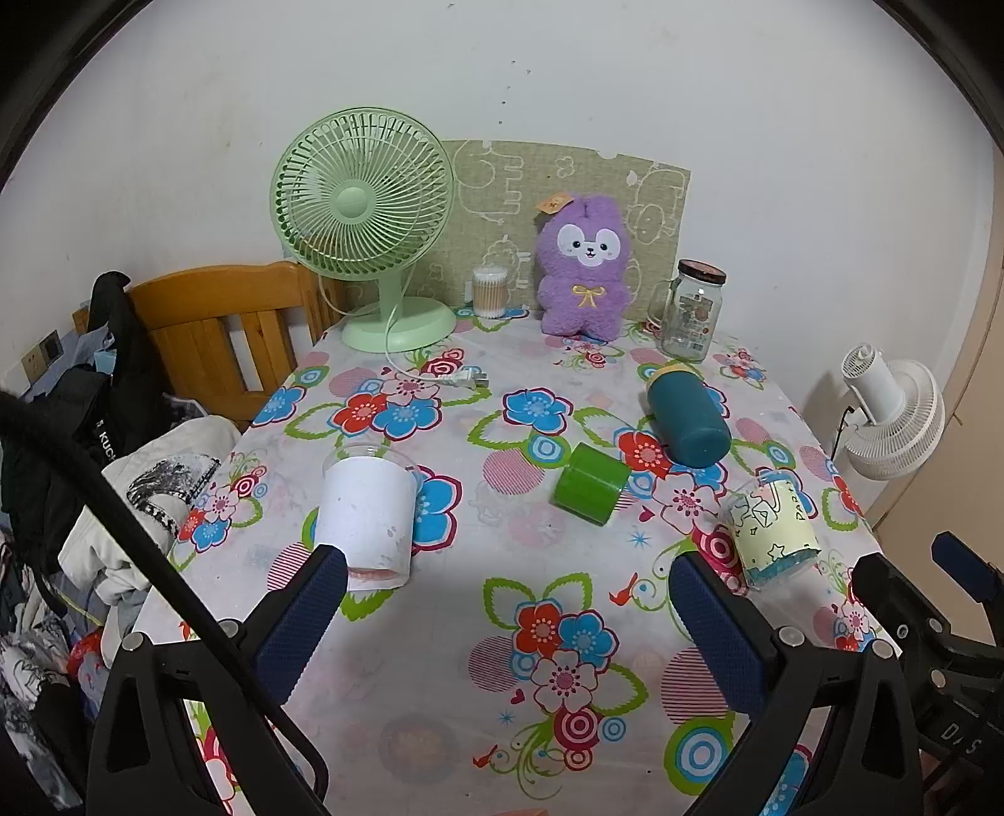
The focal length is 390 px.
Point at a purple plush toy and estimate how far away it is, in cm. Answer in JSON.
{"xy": [583, 247], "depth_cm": 48.9}
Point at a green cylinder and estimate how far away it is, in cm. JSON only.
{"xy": [590, 483], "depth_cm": 27.6}
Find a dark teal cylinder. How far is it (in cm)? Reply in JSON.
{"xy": [695, 434], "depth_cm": 32.3}
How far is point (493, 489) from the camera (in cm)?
32.4
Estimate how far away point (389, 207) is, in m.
0.346
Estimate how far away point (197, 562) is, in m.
0.237
